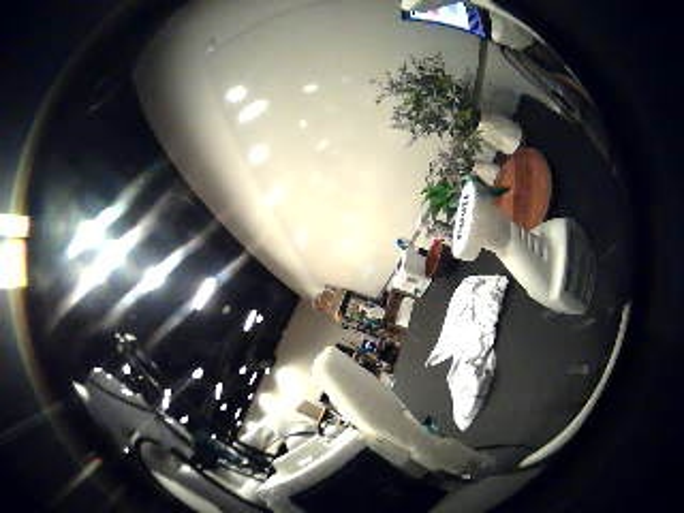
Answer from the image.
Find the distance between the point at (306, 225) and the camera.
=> The point at (306, 225) appears at a camera distance of 154.8 cm.
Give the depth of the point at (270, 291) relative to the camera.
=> The depth of the point at (270, 291) is 487.3 cm.
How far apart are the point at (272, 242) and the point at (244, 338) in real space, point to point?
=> Straight-line distance, the point at (272, 242) to the point at (244, 338): 343.0 cm.
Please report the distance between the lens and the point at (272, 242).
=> The point at (272, 242) has a depth from the camera of 277.7 cm.
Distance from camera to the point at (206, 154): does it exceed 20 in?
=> Yes
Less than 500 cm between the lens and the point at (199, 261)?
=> Yes
